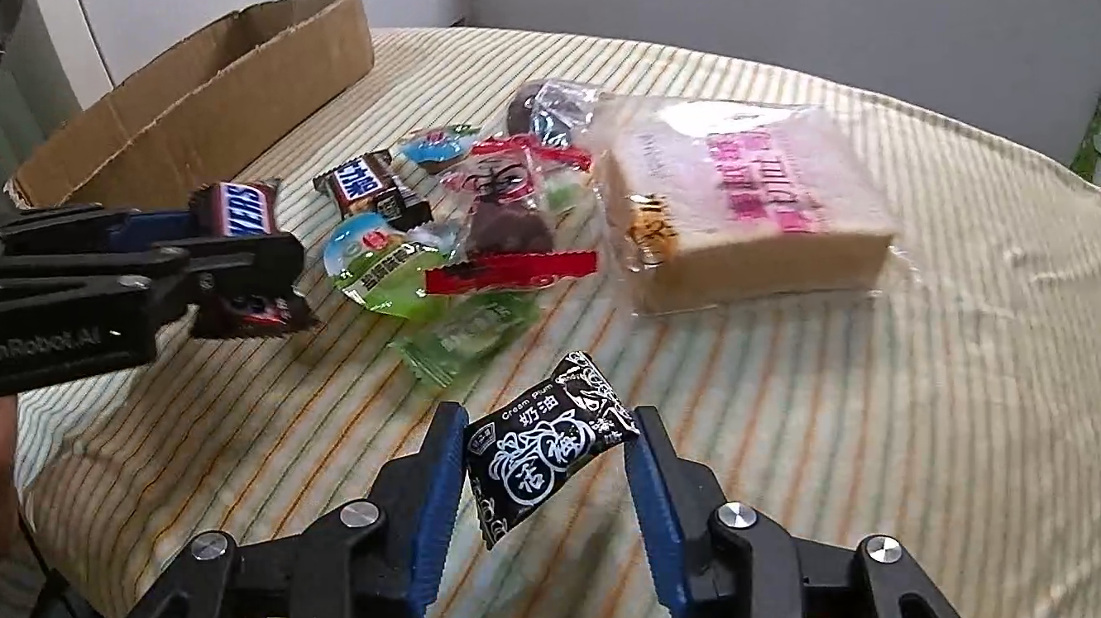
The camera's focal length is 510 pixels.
Seen from the wrist camera, is moving the black packet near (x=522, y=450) toward the box near (x=196, y=115) a move to the right or to the left?

Left

On the screen, which way vertically is the black packet from the box near (x=196, y=115)? Up or down?

Down

When the box near (x=196, y=115) is moved over to the black packet, does it end up farther from the camera or closer to it?

Closer

To bring the green package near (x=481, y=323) to the box near (x=196, y=115), should the robot move it toward the left or the right side of the image?

Left

